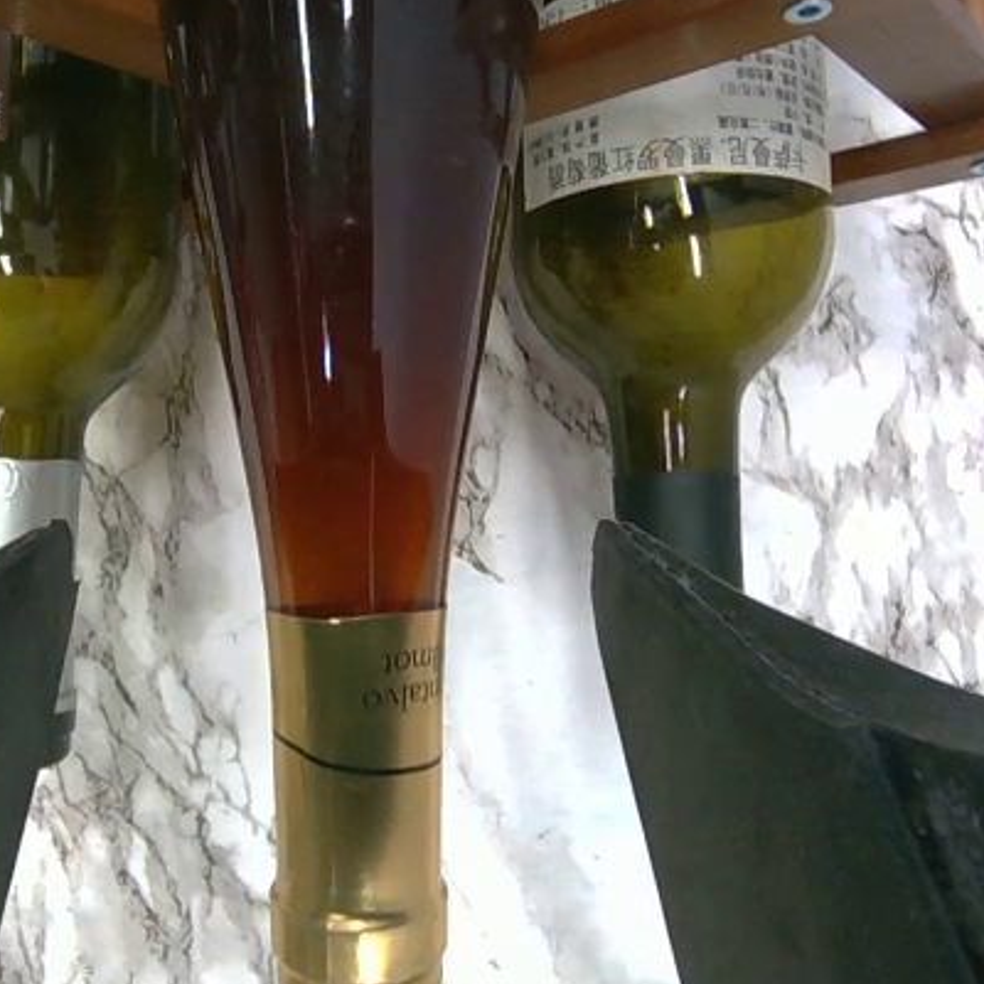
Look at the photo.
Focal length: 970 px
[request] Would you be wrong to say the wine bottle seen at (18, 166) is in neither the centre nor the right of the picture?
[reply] no
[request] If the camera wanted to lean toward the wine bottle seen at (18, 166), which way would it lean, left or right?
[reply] left
